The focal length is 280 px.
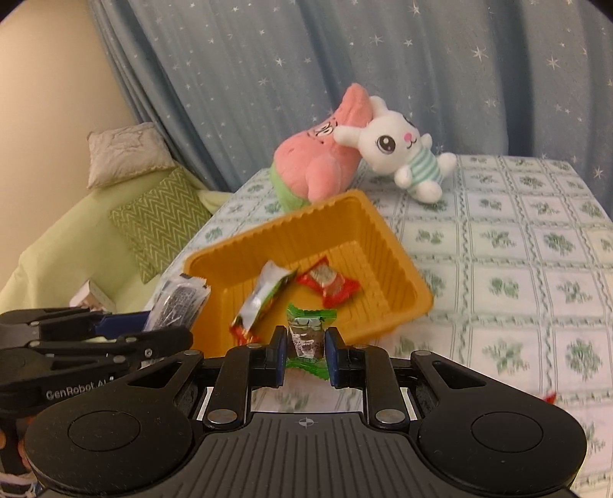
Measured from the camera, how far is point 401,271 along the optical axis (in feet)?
0.883

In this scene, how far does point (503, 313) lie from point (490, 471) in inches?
11.19

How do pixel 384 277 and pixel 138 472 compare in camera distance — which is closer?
pixel 138 472

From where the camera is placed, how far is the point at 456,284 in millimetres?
303

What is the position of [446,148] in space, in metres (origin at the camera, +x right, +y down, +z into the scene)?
(0.343, -0.284, 0.601)

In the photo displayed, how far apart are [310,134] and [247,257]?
0.759 feet

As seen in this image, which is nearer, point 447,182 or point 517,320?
point 517,320

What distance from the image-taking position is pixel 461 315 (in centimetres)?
27.4

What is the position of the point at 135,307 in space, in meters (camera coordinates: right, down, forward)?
(-0.718, 0.180, 1.046)

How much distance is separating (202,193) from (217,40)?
70.9 cm

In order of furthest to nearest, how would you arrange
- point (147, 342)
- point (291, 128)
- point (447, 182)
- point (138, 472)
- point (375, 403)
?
point (291, 128), point (447, 182), point (147, 342), point (375, 403), point (138, 472)

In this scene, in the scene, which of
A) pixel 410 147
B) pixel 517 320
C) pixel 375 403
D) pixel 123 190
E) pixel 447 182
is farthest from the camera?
pixel 123 190

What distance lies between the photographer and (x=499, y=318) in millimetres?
252

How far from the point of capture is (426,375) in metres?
0.074

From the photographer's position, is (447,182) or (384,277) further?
(447,182)

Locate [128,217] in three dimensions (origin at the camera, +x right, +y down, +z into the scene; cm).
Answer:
(-75.1, -20.3, 104.1)

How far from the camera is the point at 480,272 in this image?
0.300 meters

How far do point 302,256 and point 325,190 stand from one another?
9.9cm

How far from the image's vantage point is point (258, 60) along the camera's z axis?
2.317 ft

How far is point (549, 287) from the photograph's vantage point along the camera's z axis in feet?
0.810

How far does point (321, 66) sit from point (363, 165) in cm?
36.1

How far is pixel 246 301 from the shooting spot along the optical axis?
1.162 ft

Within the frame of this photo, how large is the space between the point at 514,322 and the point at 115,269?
1.395m
